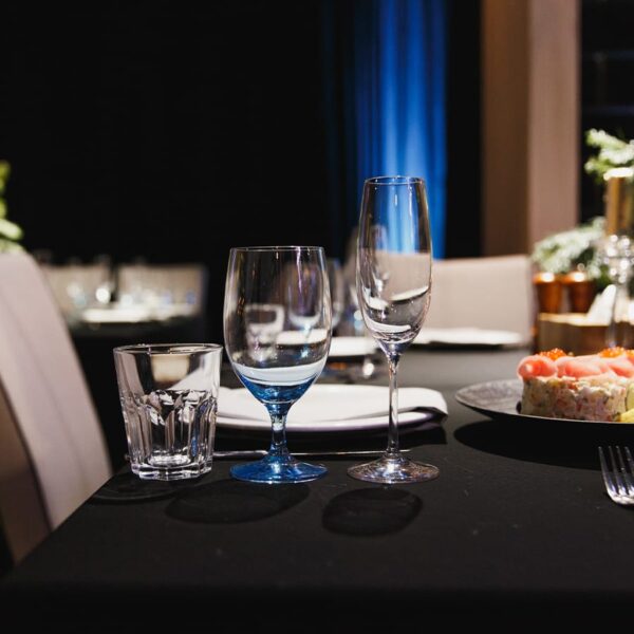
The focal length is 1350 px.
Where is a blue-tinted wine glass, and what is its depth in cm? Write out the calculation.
Location: (277, 341)
Edge pixels: (277, 246), (277, 481)
Apparent span = 481 - 246 = 235 px
Physical span ≈ 16.6 cm
Depth = focal length · physical span / apparent span = 1350 · 16.6 / 235 = 95.4 cm
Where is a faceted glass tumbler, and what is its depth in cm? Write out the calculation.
Location: (169, 407)
Edge pixels: (167, 343), (171, 479)
Apparent span = √((171 - 167)² + (479 - 343)²) = 136 px
Physical span ≈ 9.6 cm
Depth = focal length · physical span / apparent span = 1350 · 9.6 / 136 = 95.3 cm
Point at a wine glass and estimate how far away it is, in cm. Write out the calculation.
Location: (394, 297)
Edge pixels: (390, 483), (394, 176)
Apparent span = √((394 - 390)² + (483 - 176)²) = 307 px
Physical span ≈ 22.3 cm
Depth = focal length · physical span / apparent span = 1350 · 22.3 / 307 = 98.1 cm
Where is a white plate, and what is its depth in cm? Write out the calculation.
Location: (333, 409)
Edge pixels: (219, 411), (445, 405)
Apparent span = √((445 - 219)² + (411 - 405)²) = 226 px
Physical span ≈ 18.8 cm
Depth = focal length · physical span / apparent span = 1350 · 18.8 / 226 = 112.3 cm
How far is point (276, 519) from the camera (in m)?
0.841
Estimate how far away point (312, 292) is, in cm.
96.1
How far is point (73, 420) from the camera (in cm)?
151.7
